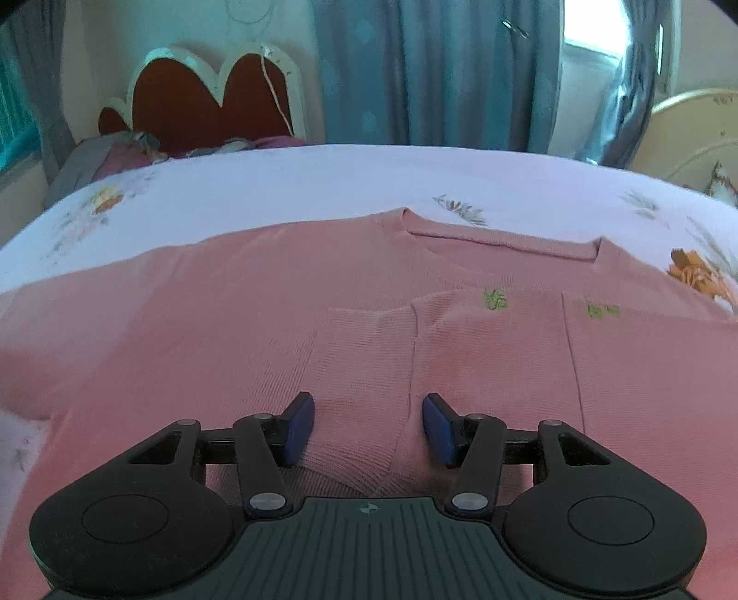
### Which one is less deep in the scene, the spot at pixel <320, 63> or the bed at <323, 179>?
It's the bed at <323, 179>.

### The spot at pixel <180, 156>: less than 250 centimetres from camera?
yes

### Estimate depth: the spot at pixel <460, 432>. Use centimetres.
About 9.7 centimetres.

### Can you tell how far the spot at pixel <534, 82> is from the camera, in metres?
0.838 metres, roughly.

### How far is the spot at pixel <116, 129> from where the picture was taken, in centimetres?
About 135.8 centimetres from the camera.

